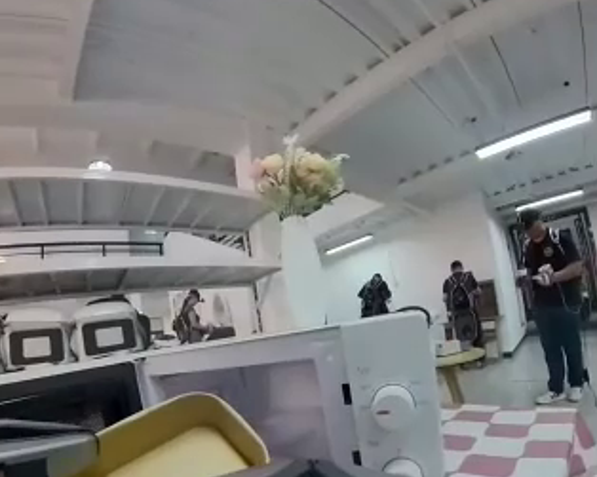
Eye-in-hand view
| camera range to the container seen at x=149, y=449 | 0.6 feet. |
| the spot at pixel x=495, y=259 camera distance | 12.2 feet. |
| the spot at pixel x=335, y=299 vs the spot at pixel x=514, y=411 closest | The spot at pixel x=514, y=411. |
